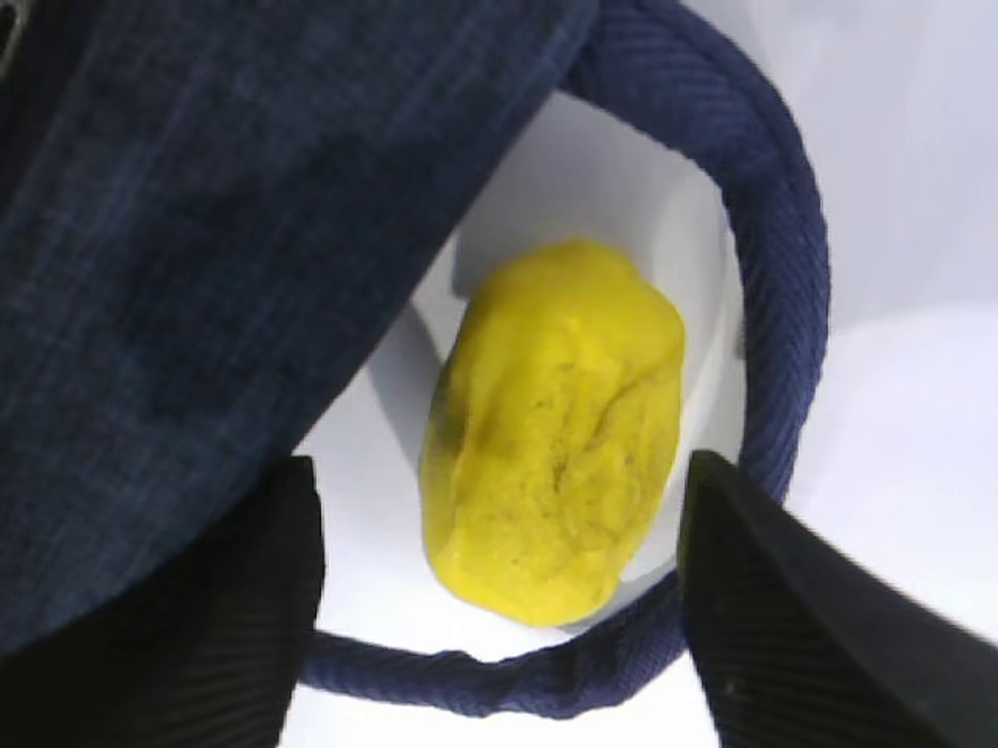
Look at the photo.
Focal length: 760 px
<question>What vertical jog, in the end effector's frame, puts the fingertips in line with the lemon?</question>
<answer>up by 1 centimeter</answer>
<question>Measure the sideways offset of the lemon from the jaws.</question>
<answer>right by 1 centimeter</answer>
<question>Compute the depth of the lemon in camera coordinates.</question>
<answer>about 12 centimeters</answer>
